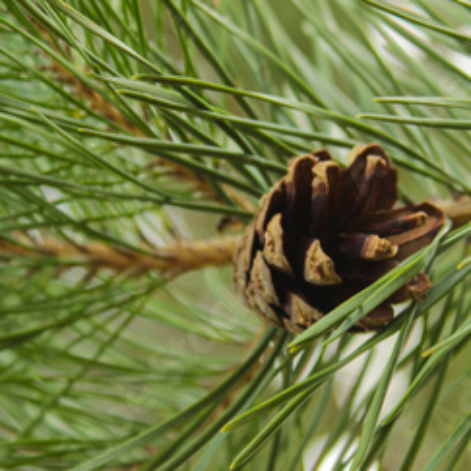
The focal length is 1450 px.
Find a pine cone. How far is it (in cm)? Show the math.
Pixel: (330, 239)
Edges: (241, 293), (429, 202)
Size in pixels = √((429 - 241)² + (293 - 202)²) = 209 px
Physical size ≈ 4.0 cm
Distance from the camera = focal length · physical size / size in pixels = 1450 · 4.0 / 209 = 27.8 cm
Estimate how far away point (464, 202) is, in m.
0.318
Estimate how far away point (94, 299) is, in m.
0.328
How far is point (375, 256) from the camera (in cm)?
26.9
